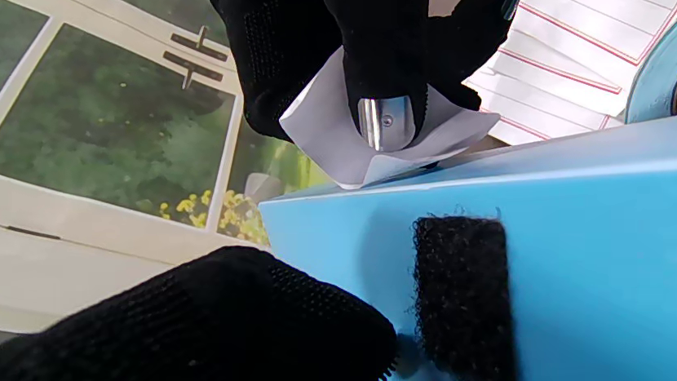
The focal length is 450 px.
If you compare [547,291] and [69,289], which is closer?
[547,291]

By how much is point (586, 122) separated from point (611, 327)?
0.260m

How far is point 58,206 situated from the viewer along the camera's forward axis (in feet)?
1.479

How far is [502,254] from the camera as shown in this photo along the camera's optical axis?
0.236 ft

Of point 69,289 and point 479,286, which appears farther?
point 69,289

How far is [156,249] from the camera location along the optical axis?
0.469 m

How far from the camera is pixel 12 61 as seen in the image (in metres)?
0.497

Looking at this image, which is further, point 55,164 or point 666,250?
point 55,164

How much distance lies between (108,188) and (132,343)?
18.18 inches

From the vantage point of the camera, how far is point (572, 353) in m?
0.063

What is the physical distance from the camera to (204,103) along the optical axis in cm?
57.3

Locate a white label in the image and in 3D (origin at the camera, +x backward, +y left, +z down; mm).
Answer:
[324, 130], at (-126, 3, -17)

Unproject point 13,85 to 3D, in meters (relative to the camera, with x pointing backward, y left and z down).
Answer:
(-0.486, 0.321, -0.104)

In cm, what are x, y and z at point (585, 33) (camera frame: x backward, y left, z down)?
(-28.4, -16.5, -10.5)

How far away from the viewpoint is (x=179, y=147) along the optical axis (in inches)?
20.95

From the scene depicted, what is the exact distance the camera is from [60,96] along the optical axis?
501 mm

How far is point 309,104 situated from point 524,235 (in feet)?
0.248
